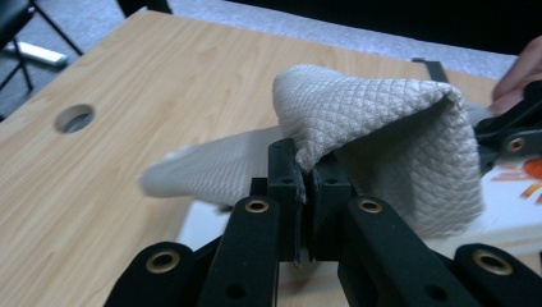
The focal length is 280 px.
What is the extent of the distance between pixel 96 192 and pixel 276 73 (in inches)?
10.24

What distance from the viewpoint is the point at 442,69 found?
374mm

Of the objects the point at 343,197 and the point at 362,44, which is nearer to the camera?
the point at 343,197

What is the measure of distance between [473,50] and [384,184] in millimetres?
1389

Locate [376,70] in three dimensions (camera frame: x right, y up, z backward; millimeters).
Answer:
(144, 113, -378)

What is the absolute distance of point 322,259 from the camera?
0.083 metres

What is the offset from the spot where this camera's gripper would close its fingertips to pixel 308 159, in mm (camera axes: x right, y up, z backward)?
(3, 6, 20)

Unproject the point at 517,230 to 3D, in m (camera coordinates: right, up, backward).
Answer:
(0.126, -0.039, -0.141)

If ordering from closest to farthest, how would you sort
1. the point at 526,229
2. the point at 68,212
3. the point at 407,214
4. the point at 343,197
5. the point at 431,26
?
the point at 343,197 < the point at 407,214 < the point at 526,229 < the point at 68,212 < the point at 431,26

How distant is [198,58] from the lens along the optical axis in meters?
0.407

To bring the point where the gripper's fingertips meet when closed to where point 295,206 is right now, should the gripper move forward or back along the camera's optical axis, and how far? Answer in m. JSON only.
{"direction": "back", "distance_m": 0.033}

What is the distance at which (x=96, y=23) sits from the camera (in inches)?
61.05

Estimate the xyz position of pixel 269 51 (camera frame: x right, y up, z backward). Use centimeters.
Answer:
(-0.3, 15.1, -41.0)

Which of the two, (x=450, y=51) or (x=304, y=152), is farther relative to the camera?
(x=450, y=51)

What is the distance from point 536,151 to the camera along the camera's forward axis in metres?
0.153

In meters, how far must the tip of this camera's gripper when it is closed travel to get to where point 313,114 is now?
0.026

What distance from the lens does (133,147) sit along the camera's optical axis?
32.0 centimetres

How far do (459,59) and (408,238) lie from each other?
1.389 m

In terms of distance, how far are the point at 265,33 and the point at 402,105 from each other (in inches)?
15.41

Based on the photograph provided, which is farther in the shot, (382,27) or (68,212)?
(382,27)

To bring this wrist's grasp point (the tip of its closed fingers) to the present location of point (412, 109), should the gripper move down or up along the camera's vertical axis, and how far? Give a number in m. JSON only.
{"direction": "up", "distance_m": 0.021}

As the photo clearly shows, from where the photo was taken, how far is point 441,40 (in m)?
1.153

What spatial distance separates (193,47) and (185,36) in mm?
35

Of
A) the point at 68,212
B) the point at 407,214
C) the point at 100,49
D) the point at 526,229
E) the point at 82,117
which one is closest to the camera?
the point at 407,214

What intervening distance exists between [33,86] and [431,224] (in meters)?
1.665

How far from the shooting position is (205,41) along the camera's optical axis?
42.9 centimetres

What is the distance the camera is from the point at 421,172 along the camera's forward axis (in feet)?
0.336
